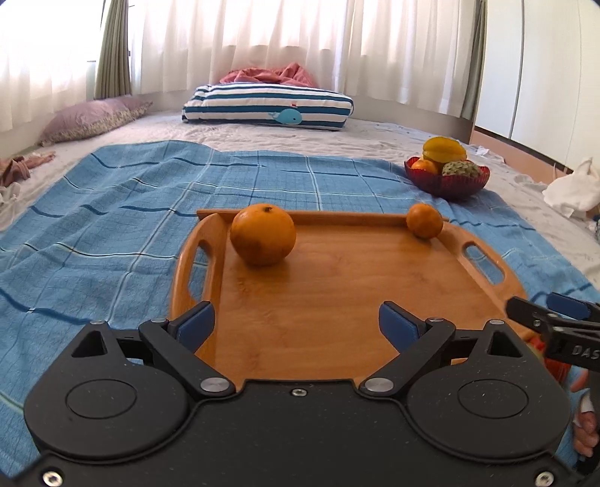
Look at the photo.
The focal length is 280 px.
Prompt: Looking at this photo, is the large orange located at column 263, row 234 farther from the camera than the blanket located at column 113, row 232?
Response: no

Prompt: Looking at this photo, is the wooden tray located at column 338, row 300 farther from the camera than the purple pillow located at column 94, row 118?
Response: no

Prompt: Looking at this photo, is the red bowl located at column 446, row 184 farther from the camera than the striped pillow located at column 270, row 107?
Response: no

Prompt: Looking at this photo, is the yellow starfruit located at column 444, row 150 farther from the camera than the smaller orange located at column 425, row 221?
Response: yes

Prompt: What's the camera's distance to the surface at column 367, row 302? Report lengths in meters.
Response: 0.259 m

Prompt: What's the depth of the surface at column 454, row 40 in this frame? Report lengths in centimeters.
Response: 129.0 cm

